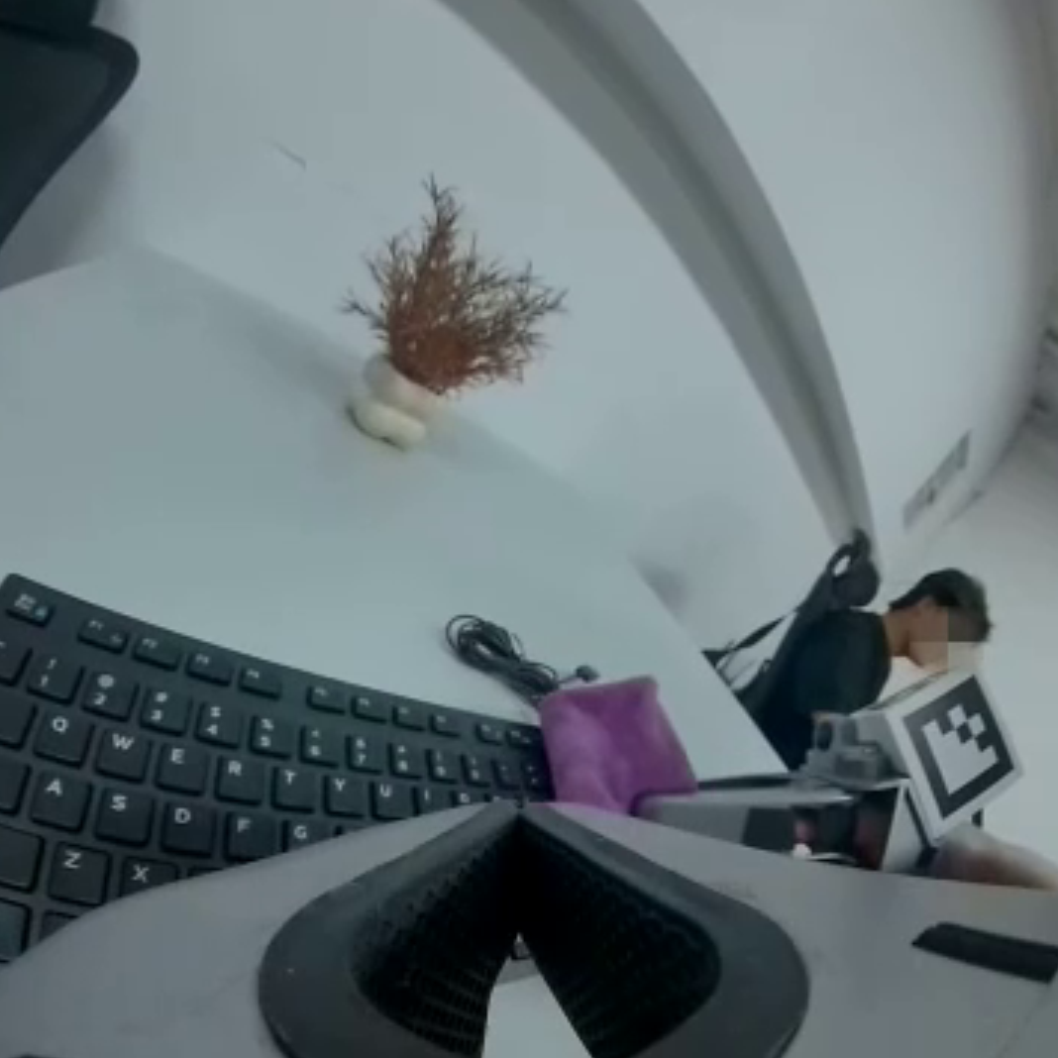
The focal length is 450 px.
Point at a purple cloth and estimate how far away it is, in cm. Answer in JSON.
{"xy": [610, 744], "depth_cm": 24.3}
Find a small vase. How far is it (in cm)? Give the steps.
Position in the image: (393, 411)
Opposite edges: (360, 383), (426, 428)
Apparent span = √((426 − 360)² + (428 − 383)²) = 80 px
True span ≈ 9.3 cm
Depth = focal length × true span ÷ apparent span = 450 × 9.3 ÷ 80 = 52.3 cm
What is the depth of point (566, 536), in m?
0.715
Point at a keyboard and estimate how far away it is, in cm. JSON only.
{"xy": [150, 786], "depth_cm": 10.8}
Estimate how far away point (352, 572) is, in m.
0.286
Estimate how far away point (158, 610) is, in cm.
16.8
